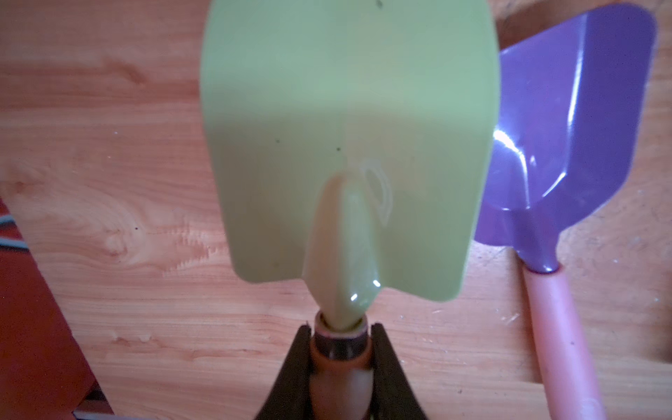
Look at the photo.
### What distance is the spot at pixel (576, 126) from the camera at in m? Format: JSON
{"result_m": 0.098}

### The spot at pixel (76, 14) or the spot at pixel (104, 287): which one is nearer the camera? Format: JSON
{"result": "spot at pixel (76, 14)"}

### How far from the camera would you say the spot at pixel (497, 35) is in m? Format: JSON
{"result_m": 0.097}

